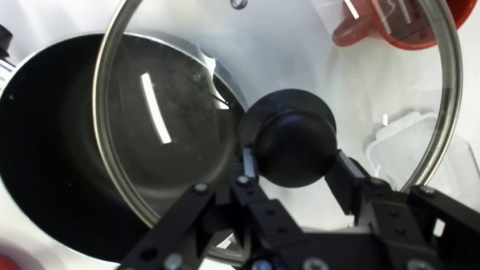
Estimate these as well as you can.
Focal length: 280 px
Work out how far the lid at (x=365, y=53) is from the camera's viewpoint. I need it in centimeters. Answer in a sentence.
The depth of the lid at (x=365, y=53) is 32 centimeters.
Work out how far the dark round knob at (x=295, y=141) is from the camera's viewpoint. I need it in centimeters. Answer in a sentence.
The depth of the dark round knob at (x=295, y=141) is 14 centimeters.
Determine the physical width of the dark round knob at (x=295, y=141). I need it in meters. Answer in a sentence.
Width-wise, the dark round knob at (x=295, y=141) comes in at 0.04 meters.
